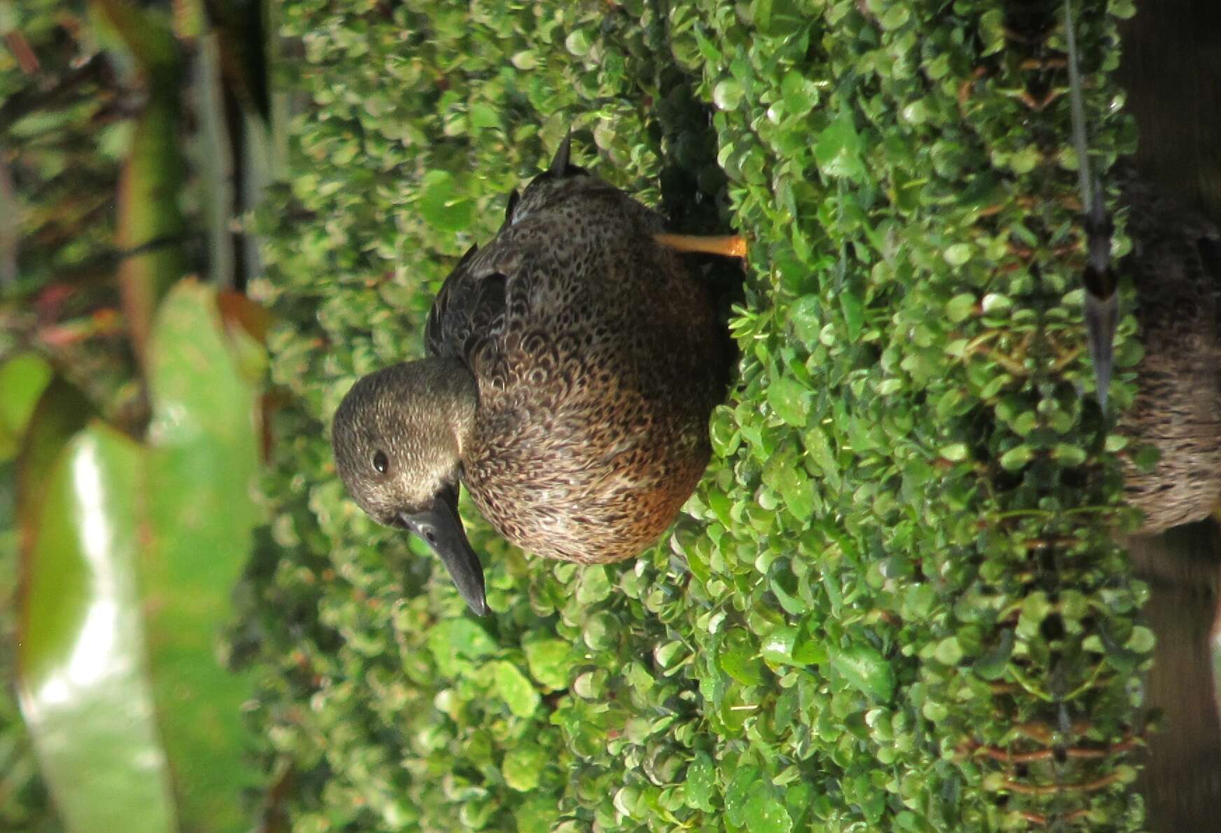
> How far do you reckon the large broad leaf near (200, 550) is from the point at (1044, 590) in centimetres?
Around 44.9 cm.
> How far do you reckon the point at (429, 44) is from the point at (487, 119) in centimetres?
Around 5.0 cm.
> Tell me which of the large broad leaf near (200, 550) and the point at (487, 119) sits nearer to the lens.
The point at (487, 119).
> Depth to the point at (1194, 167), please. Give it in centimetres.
Around 39.9 cm.
